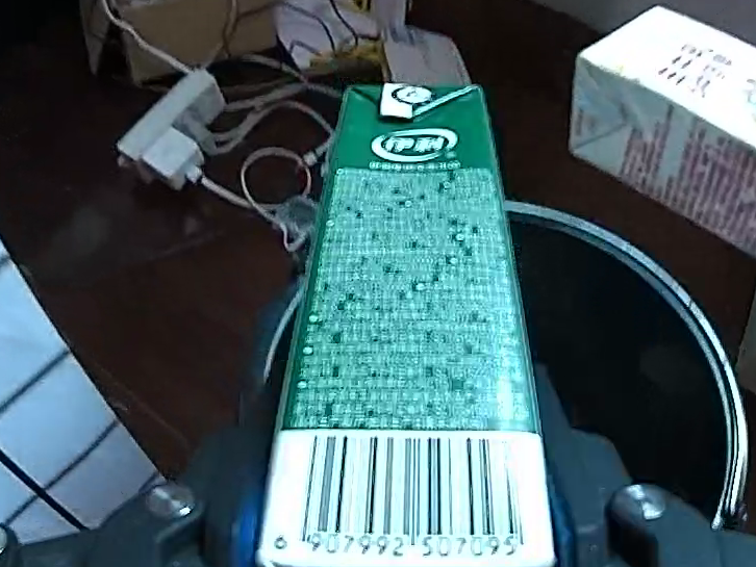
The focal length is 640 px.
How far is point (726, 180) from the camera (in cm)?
15.8
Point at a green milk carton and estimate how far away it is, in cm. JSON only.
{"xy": [407, 541], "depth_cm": 7.1}
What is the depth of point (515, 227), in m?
0.350
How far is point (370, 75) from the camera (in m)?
0.783
